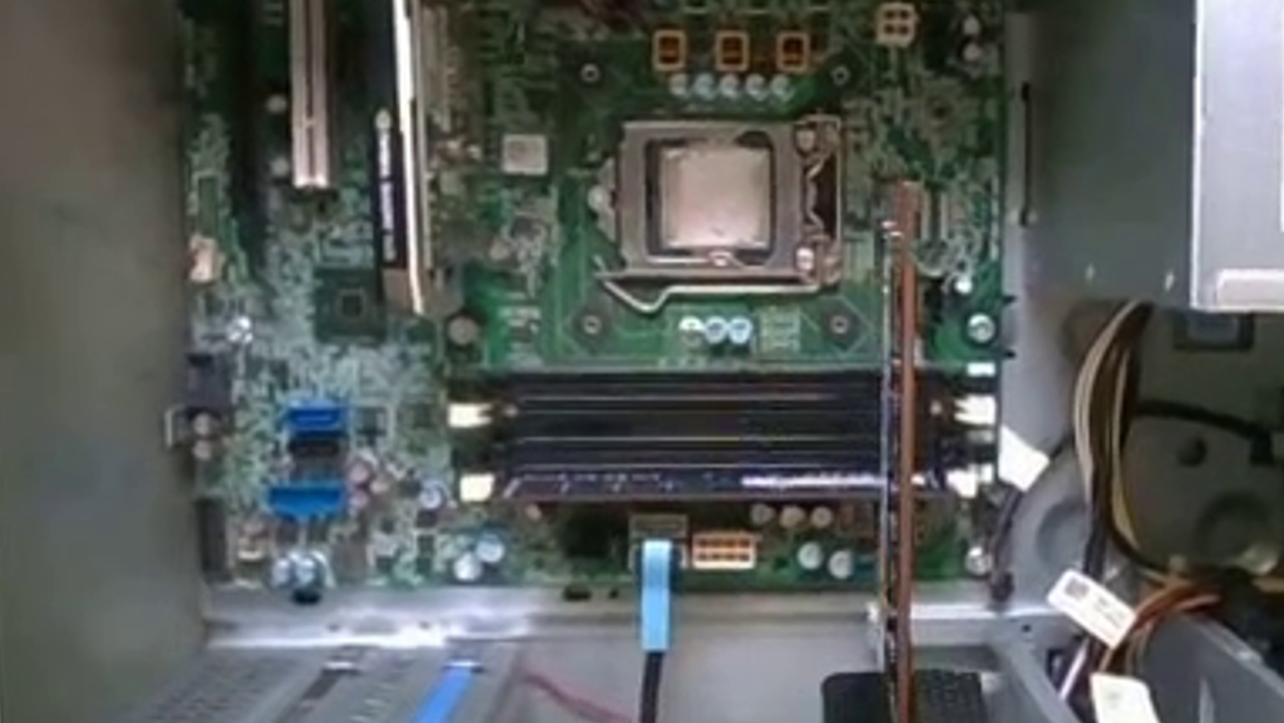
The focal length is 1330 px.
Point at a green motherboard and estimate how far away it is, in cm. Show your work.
Pixel: (684, 52)
Opposite edges: (186, 163), (1003, 163)
Apparent size = 1003 - 186 = 817 px
True size: about 24.4 cm
Distance from the camera = focal length * true size / apparent size = 1330 * 24.4 / 817 = 39.7 cm
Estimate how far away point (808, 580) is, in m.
0.41
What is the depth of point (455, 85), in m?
0.35
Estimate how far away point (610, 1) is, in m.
0.39
